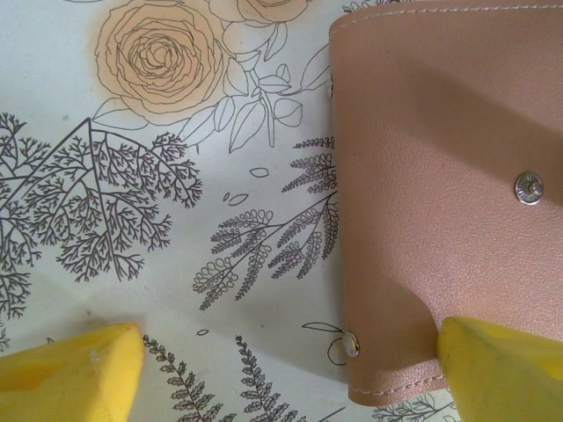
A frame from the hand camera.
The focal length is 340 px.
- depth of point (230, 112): 4.1 in.
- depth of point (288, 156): 4.1 in.
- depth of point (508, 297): 3.6 in.
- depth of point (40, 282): 3.7 in.
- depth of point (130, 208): 3.9 in.
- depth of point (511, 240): 3.6 in.
